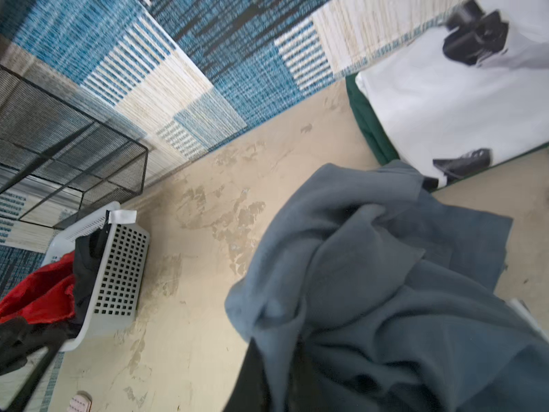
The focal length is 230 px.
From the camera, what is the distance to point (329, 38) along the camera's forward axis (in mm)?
396

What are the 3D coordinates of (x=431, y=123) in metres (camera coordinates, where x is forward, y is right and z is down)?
(0.262, 0.178, -0.087)

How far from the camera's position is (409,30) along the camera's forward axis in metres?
0.39

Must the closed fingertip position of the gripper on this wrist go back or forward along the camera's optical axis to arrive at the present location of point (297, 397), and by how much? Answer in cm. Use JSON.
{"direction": "back", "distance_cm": 3.5}

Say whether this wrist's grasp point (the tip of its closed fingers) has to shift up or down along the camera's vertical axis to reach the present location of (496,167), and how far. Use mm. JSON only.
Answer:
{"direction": "up", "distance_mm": 90}

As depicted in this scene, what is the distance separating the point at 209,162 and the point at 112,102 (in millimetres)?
223

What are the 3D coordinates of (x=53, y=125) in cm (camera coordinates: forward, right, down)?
(51.7, -49.5, -16.8)

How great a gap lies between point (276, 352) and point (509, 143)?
11.21 inches

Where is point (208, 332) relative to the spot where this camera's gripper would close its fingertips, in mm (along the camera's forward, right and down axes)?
(287, -107, 145)

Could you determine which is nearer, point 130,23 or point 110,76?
point 130,23

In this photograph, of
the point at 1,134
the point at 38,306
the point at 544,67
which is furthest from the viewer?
the point at 1,134

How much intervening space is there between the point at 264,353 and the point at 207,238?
0.41 meters

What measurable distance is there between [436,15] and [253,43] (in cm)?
30.0

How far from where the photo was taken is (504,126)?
221 millimetres

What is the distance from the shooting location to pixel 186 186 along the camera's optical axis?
0.57 m

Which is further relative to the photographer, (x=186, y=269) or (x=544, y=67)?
(x=186, y=269)

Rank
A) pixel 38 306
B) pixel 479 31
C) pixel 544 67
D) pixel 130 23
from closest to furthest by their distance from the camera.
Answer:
1. pixel 544 67
2. pixel 479 31
3. pixel 130 23
4. pixel 38 306

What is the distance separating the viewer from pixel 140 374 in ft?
1.41

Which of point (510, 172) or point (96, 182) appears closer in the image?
point (510, 172)

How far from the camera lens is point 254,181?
451mm

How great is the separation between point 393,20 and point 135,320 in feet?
2.35

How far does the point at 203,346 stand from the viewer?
0.38 metres

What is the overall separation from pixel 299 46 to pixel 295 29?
0.03m

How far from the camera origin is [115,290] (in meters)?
0.46

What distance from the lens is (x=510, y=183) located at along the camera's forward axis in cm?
24.2

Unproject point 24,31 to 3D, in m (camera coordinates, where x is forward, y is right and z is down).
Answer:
(0.363, -0.395, -0.258)

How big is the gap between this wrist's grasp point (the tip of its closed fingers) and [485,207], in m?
0.28
